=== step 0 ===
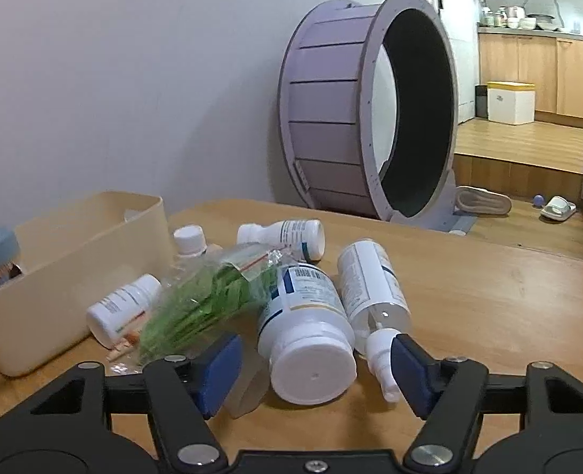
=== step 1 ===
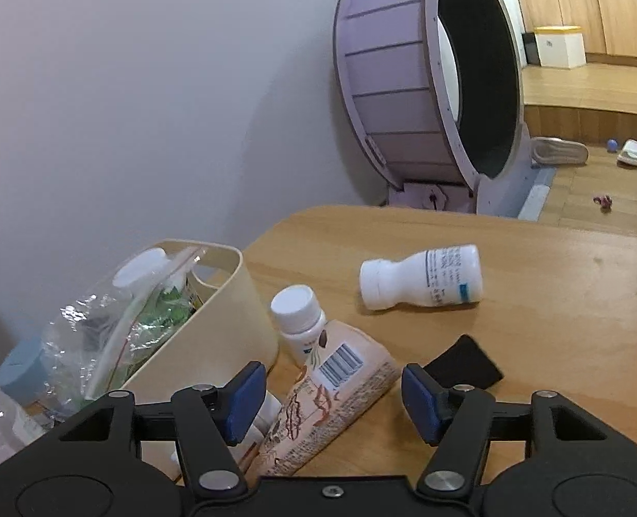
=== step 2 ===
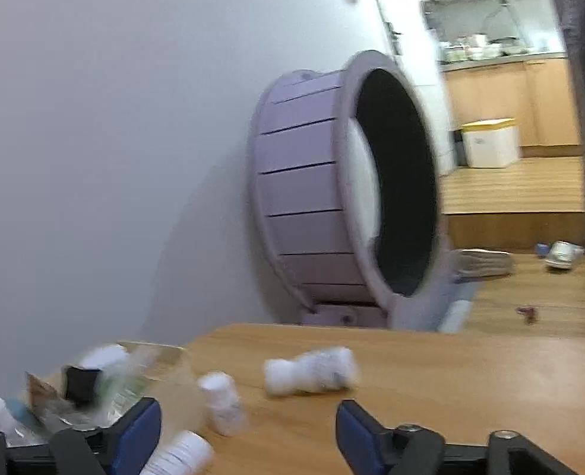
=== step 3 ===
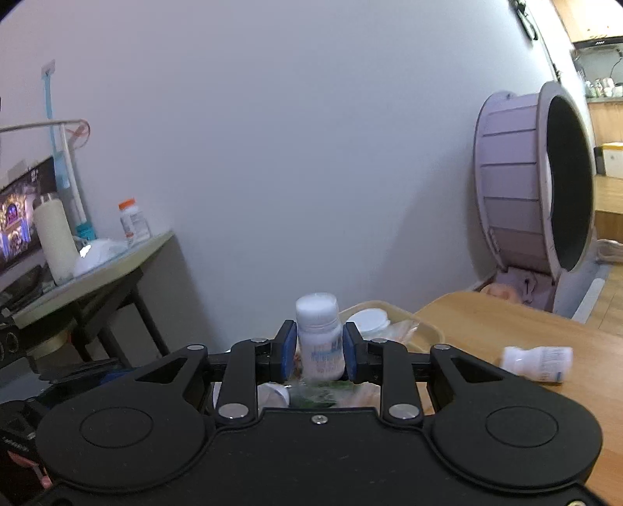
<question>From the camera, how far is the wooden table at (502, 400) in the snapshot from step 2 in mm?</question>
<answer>290 millimetres</answer>
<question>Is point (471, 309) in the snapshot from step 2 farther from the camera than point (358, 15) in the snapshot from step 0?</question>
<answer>yes</answer>
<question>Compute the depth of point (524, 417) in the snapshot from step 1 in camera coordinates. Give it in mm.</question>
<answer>81 millimetres</answer>
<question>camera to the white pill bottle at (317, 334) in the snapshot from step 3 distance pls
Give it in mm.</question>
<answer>130 millimetres</answer>
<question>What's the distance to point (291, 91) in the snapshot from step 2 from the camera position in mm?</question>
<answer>1225 millimetres</answer>
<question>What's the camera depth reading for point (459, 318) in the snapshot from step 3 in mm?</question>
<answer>353 millimetres</answer>
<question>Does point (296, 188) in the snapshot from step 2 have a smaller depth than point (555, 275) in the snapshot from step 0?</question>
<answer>no</answer>
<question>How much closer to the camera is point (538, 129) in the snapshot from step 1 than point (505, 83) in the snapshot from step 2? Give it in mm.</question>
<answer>1314 millimetres</answer>
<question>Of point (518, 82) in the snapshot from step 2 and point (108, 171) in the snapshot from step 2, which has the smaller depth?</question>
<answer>point (108, 171) in the snapshot from step 2</answer>
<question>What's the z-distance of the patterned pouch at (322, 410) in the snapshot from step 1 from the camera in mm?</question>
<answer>163 millimetres</answer>
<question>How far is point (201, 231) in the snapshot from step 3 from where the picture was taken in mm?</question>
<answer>730 millimetres</answer>
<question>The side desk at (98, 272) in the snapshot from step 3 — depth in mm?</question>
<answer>256 millimetres</answer>
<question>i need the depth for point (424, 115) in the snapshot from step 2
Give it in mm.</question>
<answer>1581 millimetres</answer>
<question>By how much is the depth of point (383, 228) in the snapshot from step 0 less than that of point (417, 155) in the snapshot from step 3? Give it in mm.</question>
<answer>546 millimetres</answer>
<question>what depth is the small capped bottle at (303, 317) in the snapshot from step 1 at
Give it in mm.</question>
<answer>201 millimetres</answer>
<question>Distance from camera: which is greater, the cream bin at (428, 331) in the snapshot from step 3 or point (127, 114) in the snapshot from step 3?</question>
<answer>point (127, 114) in the snapshot from step 3</answer>
